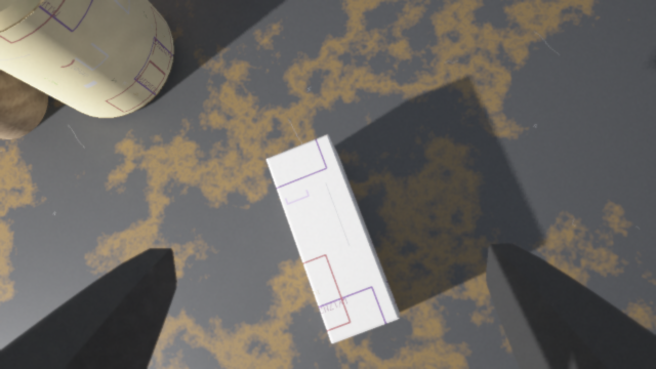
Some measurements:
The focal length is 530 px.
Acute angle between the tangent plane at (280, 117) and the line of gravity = 90°
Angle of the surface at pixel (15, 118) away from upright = 5°
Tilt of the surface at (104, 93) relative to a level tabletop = 90°
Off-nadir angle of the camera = 13°
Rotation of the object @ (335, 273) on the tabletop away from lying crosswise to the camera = 70°
